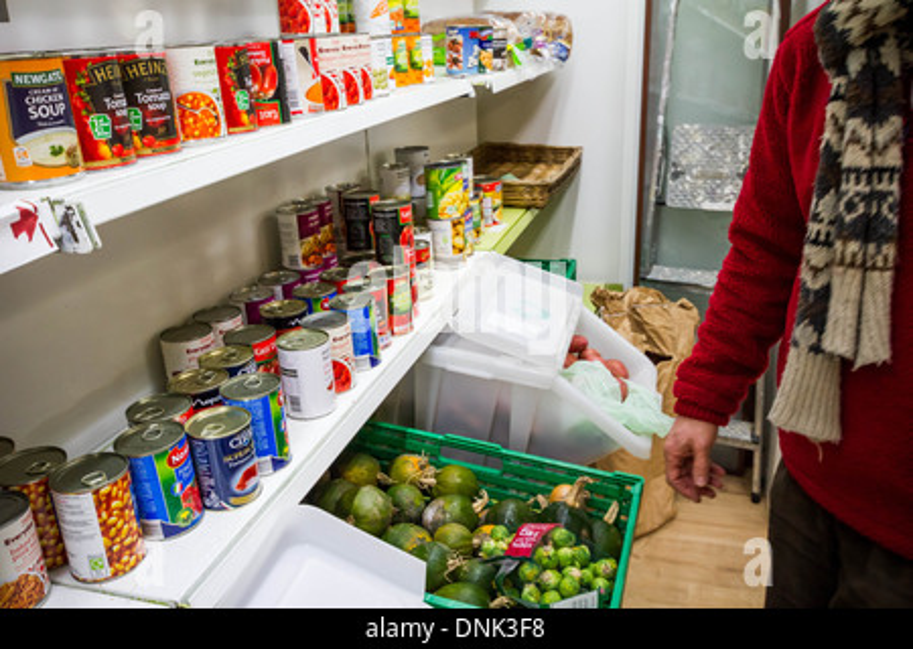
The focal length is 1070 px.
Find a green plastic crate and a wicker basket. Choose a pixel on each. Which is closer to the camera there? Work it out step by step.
Green plastic crate: pixel (512, 479), depth ≈ 167.2 cm
Wicker basket: pixel (528, 169), depth ≈ 264.6 cm
Compare the depths: 167.2 < 264.6
Answer: green plastic crate
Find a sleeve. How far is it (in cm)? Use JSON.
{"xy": [751, 270], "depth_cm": 132.0}
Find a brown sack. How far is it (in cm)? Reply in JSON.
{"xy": [666, 355], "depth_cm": 237.6}
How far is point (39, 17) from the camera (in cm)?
120.8
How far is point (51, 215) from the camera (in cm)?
102.6
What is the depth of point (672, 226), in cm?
273.7
